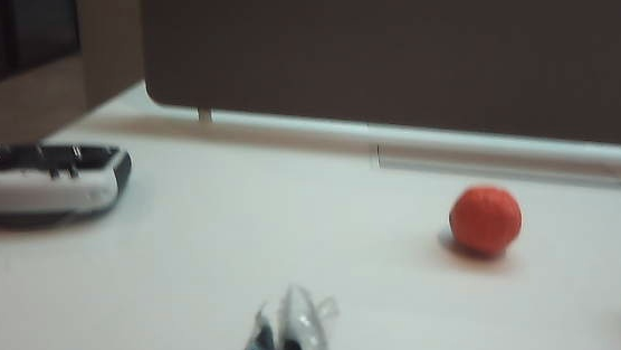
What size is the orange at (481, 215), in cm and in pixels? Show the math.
Real size ~ 7.0 cm
Opposite edges: (456, 203), (517, 234)
Size in pixels = sqrt((517 - 456)**2 + (234 - 203)**2) = 68 px
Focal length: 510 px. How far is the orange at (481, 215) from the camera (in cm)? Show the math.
Depth = focal length * real size / size in pixels = 510 * 7.0 / 68 = 52.5 cm
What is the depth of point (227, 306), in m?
0.452
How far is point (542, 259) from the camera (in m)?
0.563
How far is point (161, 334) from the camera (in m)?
0.415
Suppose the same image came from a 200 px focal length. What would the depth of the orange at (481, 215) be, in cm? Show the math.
Depth = focal length * real size / size in pixels = 200 * 7.0 / 68 = 20.6 cm
